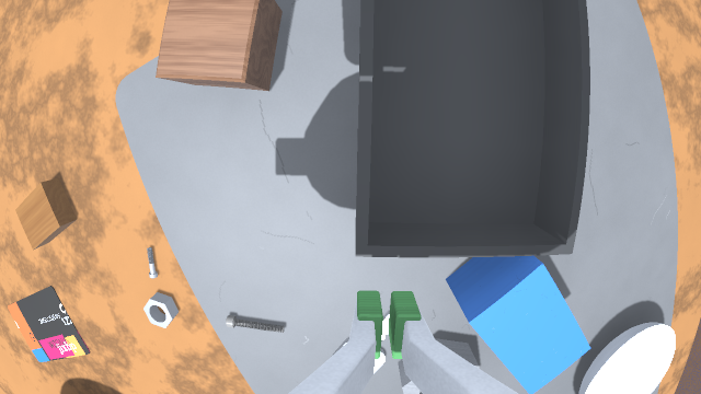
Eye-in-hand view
what is distance of the tray at (471, 127) to the camera Its depth is about 14.1 centimetres.
How much farther into the scene does the bowl at (632, 361) lie than pixel (619, 38)? The bowl at (632, 361) is 3.7 centimetres farther back.
Tell me how far it is between the tray at (471, 127) and the bolt at (251, 324). Best guess: 13.9 centimetres.
Depth difference? the bolt at (251, 324) vs. the cube at (220, 43). Close to 5.7 centimetres.
The block at (519, 316) or the nut at (157, 314): which one is nearer the camera? the block
Find the depth of pixel (130, 184). 15.2 centimetres.
does the camera sit more than 8 centimetres from pixel (563, 293) Yes.
What depth would a depth sensor at the camera report for pixel (262, 196)? The depth is 15.1 centimetres.
